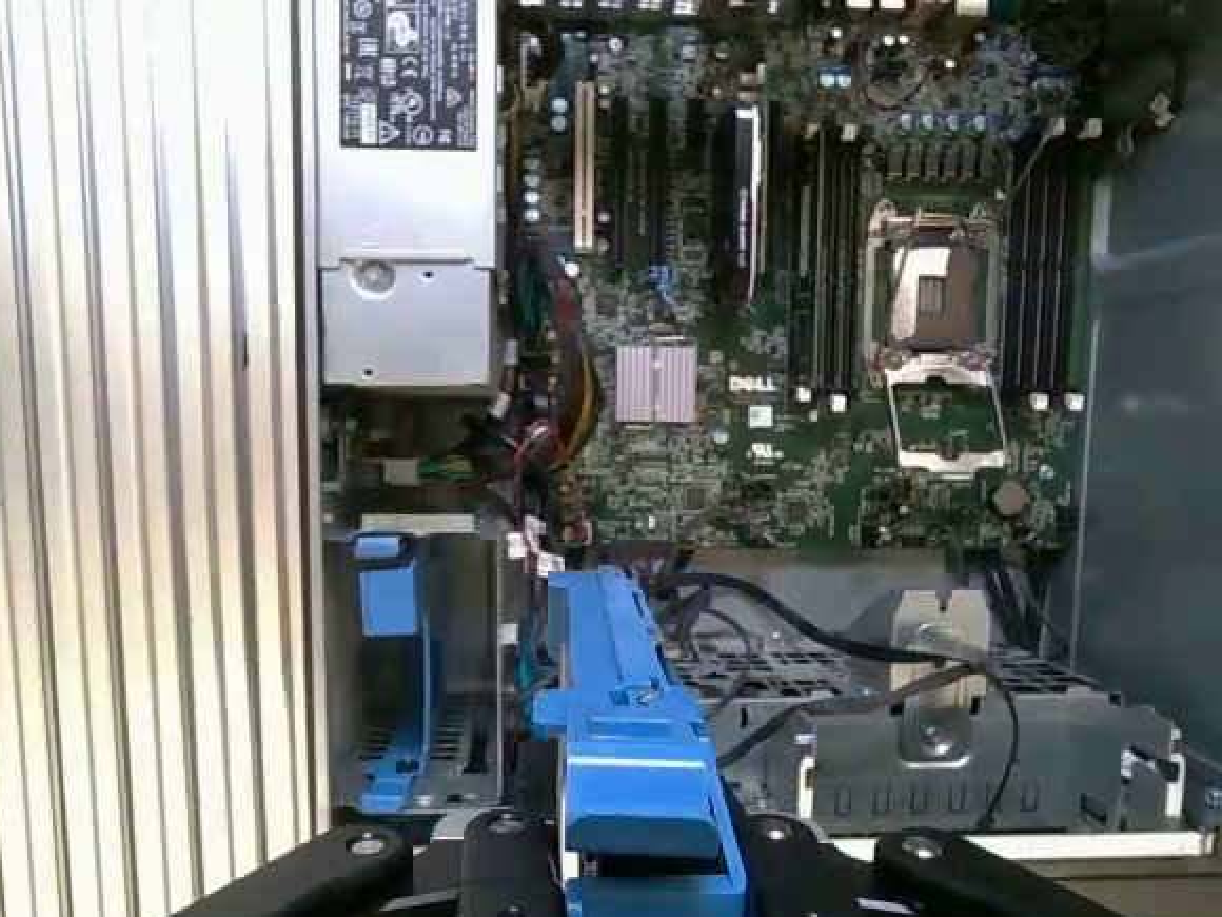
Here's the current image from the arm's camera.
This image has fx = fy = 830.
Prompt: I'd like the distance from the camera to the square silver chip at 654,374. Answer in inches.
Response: 18 in

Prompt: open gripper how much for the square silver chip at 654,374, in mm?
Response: 45 mm

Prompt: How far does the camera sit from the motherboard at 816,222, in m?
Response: 0.45 m

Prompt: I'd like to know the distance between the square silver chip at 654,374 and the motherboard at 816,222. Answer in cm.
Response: 12 cm

